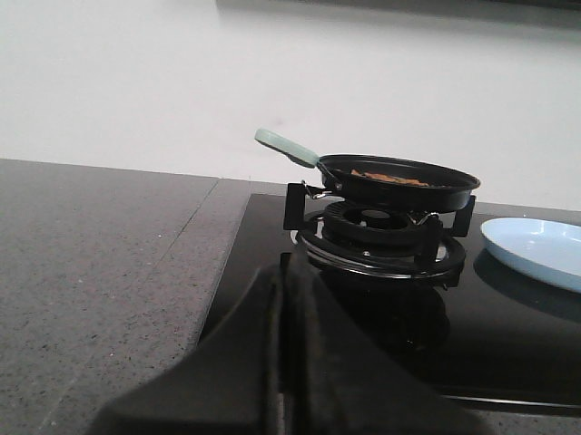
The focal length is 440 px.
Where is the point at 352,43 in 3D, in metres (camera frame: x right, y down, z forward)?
(0.095, -0.238, 0.691)

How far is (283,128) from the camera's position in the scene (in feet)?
2.393

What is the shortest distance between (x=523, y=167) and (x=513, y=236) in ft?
0.888

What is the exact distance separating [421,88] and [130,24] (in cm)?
46.2

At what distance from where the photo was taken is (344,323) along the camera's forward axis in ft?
0.294

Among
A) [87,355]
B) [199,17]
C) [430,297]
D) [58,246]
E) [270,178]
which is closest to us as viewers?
[87,355]

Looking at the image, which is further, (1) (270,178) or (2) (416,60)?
(1) (270,178)

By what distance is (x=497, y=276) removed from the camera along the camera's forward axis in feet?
1.430

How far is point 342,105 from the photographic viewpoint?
0.719 metres

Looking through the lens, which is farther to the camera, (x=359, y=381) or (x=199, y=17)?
(x=199, y=17)

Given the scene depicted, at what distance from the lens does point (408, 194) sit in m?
0.390

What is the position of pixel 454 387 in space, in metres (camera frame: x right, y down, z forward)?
(0.097, 0.114, 0.268)

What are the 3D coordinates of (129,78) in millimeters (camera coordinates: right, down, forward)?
(-255, -188, 706)

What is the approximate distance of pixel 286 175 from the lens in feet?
2.471

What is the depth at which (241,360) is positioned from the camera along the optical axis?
7.2 cm

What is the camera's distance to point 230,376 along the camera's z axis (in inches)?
2.61

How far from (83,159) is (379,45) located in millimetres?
512

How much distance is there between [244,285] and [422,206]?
0.170m

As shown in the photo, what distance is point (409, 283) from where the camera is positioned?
40.2cm

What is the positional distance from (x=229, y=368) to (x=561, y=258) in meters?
0.514

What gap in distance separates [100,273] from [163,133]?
15.55 inches

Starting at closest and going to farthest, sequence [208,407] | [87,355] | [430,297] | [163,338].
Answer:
[208,407]
[87,355]
[163,338]
[430,297]

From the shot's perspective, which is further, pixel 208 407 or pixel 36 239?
pixel 36 239
